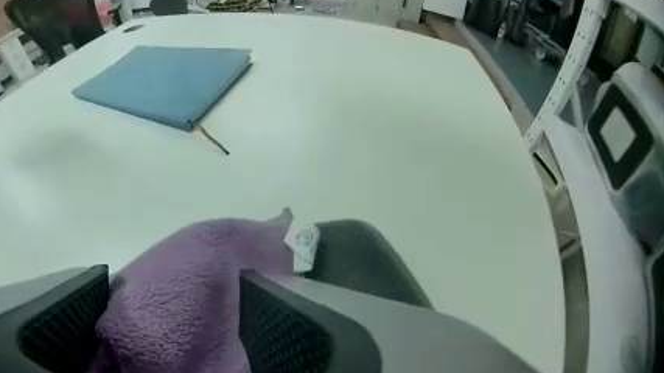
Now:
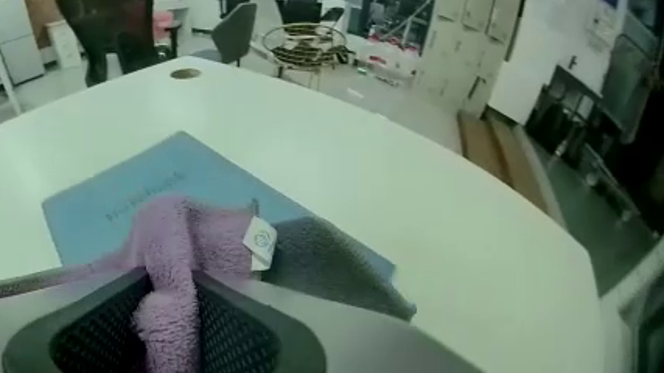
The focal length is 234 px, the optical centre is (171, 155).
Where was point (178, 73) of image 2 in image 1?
[127, 30]
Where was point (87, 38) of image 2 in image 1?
[42, 39]
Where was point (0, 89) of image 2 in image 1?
out of view
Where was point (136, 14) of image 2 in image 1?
[76, 9]
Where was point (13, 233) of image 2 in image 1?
[57, 112]
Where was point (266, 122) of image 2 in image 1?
[185, 33]
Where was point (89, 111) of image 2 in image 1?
[75, 63]
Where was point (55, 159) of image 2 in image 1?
[66, 84]
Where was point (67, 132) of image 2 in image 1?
[67, 74]
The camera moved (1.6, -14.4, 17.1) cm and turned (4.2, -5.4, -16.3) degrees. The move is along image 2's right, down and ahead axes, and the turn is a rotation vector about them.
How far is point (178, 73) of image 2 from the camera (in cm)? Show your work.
In image 1: (127, 30)
Lens distortion: too large to triangulate
Depth ~ 41.1 cm
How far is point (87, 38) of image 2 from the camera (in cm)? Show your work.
In image 1: (42, 39)
Lens distortion: too large to triangulate
Depth ~ 111.3 cm
